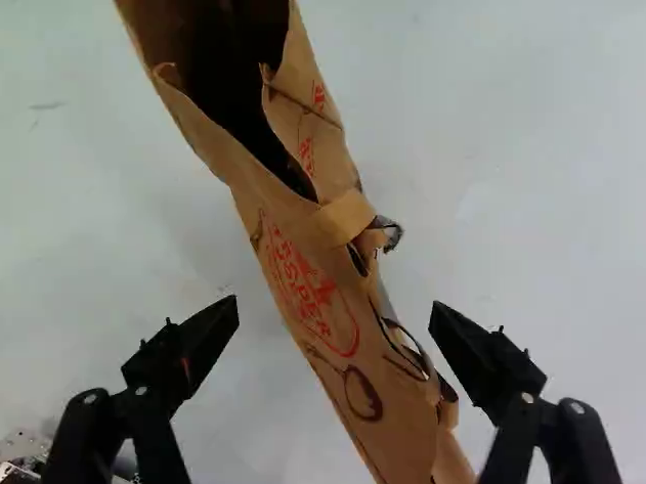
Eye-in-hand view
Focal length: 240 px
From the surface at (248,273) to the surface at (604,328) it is 870 mm.
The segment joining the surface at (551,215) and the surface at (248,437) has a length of 787 mm.
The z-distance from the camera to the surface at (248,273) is 449 mm.
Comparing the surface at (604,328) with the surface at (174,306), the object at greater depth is the surface at (604,328).
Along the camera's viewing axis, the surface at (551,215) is 495 mm out.
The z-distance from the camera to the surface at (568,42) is 444 mm.
